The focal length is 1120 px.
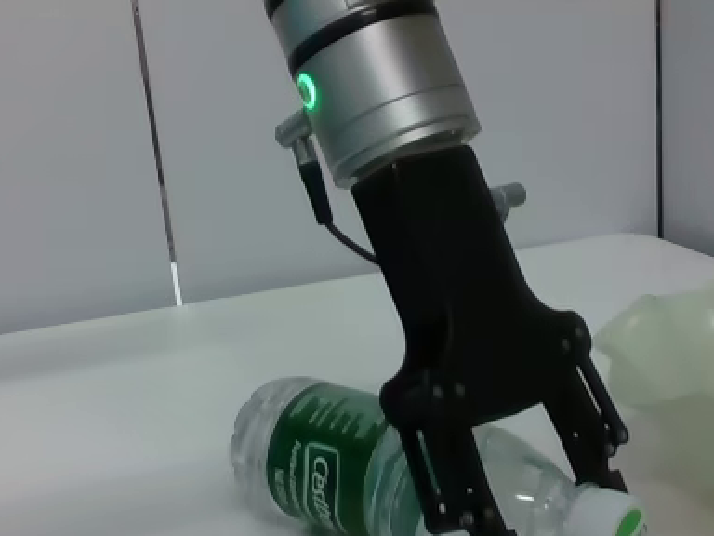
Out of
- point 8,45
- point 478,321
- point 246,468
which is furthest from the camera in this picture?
point 8,45

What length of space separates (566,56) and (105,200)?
37.3cm

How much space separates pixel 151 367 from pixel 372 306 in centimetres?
17.2

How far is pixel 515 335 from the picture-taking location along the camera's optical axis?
0.365 metres

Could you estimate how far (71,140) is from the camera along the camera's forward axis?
81.6 centimetres

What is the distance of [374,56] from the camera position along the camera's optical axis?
36.3cm

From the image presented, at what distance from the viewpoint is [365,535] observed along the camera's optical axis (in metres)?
0.436

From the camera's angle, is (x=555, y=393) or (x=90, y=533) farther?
(x=90, y=533)

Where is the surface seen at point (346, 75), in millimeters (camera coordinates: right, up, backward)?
(-3, 62, -365)

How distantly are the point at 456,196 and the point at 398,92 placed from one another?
0.038 metres

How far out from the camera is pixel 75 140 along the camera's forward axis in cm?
81.7

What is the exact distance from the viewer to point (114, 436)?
0.606m

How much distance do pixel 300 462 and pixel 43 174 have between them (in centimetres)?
43.8

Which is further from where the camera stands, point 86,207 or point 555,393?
point 86,207

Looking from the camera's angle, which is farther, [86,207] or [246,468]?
[86,207]

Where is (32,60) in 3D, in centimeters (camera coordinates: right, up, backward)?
(-22.6, 14.4, -79.6)

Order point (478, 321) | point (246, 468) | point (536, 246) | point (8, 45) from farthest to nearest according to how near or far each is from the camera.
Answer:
point (536, 246) → point (8, 45) → point (246, 468) → point (478, 321)

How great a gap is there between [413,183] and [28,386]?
417mm

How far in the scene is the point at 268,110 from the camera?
0.848 m

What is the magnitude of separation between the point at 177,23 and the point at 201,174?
110 millimetres

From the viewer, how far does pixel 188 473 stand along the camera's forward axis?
0.552m

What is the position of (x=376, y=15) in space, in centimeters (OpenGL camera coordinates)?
(0.6, 8.1, -36.4)

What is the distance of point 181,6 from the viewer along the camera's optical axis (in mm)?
814
